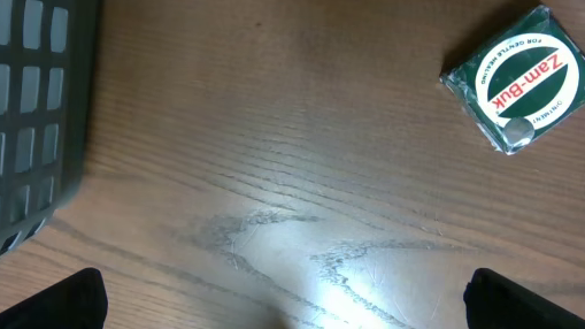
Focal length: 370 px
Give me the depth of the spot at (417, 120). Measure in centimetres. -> About 25.4 centimetres.
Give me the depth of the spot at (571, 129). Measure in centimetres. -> About 24.1 centimetres.
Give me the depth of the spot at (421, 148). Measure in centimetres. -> About 25.7 centimetres.
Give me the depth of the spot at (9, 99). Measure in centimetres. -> About 19.3 centimetres.
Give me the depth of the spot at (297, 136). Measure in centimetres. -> About 26.8 centimetres.
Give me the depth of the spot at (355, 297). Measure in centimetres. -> About 28.4 centimetres.
